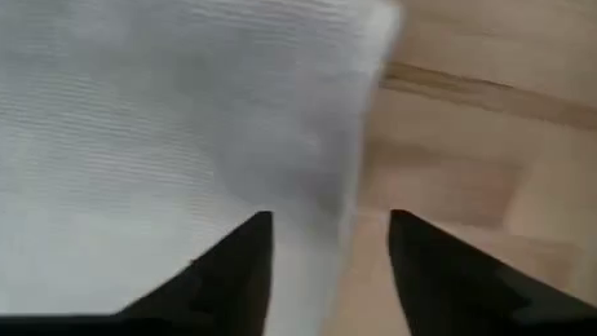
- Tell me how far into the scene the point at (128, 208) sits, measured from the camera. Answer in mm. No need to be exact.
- 120 mm
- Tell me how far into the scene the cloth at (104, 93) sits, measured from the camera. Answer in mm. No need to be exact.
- 110 mm
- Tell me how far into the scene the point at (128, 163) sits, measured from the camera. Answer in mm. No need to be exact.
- 115 mm
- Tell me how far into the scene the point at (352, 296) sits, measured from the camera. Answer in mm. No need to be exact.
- 135 mm
